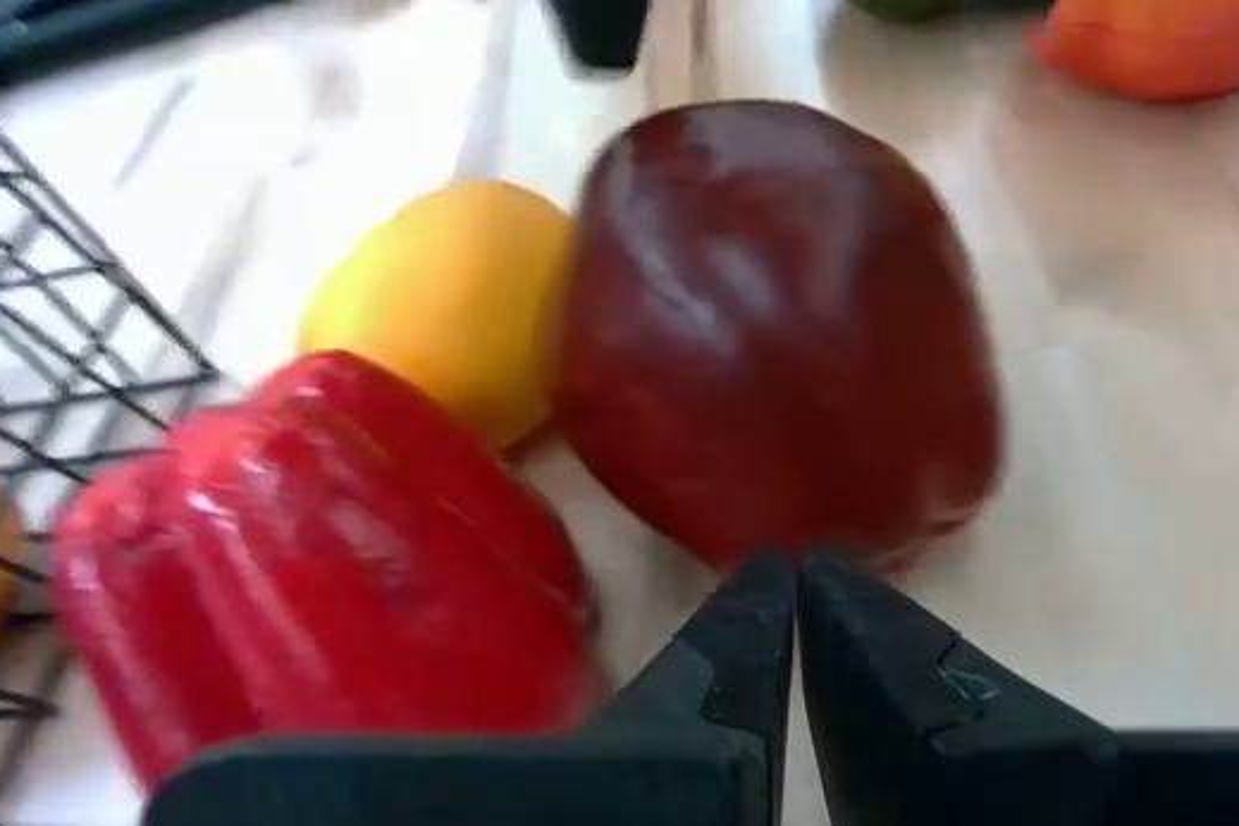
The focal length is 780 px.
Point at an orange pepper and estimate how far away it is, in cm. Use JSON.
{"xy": [1149, 48], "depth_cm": 17.8}
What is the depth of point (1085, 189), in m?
0.19
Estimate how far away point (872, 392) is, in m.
0.11
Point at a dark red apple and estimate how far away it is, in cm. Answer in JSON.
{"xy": [777, 392], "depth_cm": 10.8}
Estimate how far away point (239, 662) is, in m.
0.10
